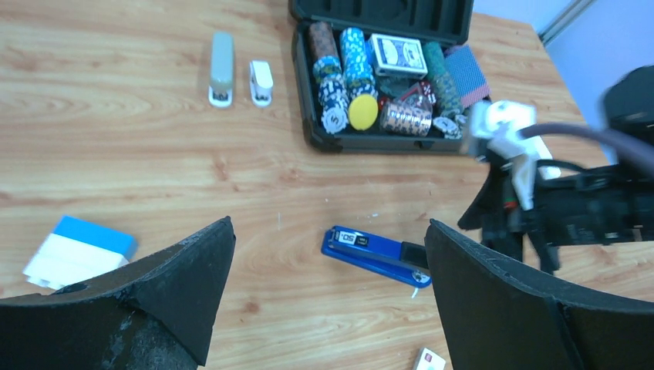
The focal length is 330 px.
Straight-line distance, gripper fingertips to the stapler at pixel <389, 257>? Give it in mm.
Looks like 252 mm.
